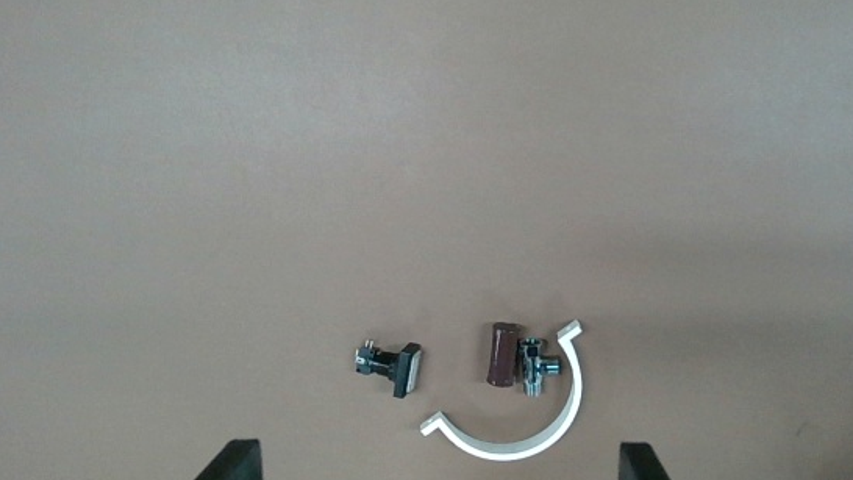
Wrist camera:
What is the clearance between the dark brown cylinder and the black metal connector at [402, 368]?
7 cm.

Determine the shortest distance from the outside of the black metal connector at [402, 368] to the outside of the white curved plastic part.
4 cm.

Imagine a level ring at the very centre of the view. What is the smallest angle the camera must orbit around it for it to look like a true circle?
10 deg.

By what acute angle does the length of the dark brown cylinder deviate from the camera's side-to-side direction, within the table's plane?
85 deg.

